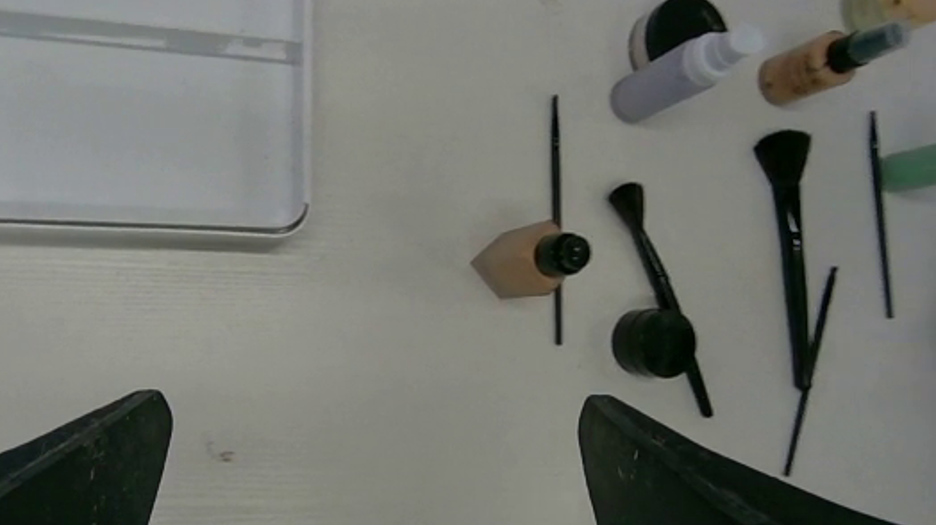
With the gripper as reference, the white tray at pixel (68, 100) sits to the left.
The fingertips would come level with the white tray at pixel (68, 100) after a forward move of 244 mm.
